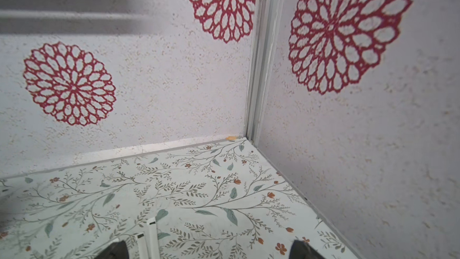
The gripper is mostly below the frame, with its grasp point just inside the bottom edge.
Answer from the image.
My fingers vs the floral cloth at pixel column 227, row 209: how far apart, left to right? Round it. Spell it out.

three centimetres to the right

